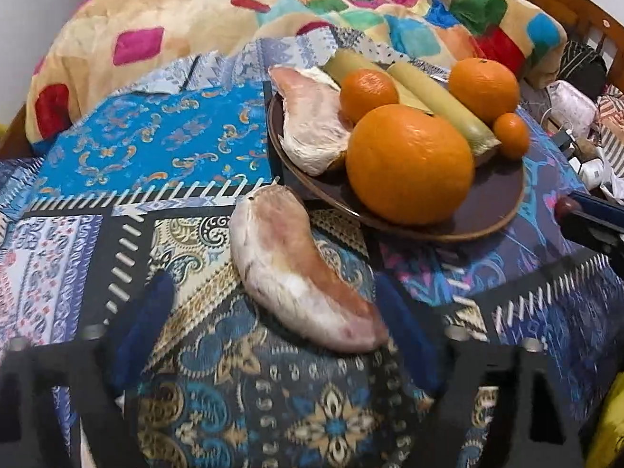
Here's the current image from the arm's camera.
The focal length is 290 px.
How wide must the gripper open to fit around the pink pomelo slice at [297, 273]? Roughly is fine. I'd say 3 cm.
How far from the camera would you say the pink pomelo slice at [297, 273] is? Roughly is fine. Roughly 12 cm from the viewpoint.
